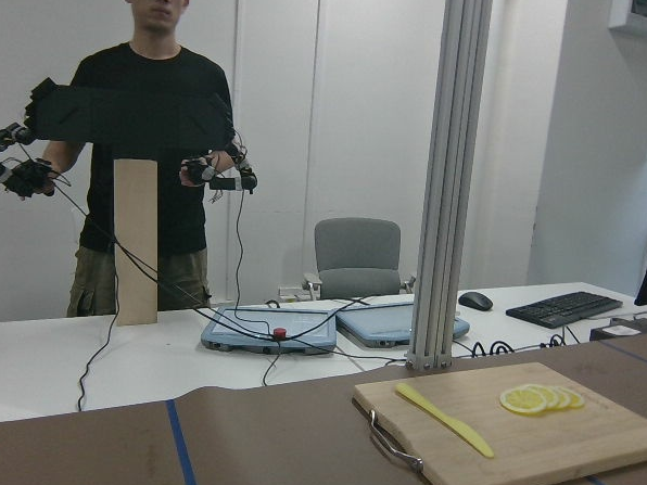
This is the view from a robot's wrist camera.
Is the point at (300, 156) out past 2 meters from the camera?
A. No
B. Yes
B

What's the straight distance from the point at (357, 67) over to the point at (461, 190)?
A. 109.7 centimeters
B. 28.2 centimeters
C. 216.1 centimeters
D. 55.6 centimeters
C

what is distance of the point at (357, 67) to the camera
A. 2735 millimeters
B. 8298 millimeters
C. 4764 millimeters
A

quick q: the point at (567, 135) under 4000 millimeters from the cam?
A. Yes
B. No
A

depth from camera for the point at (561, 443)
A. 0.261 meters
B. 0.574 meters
B

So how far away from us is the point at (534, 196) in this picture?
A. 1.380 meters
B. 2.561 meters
B

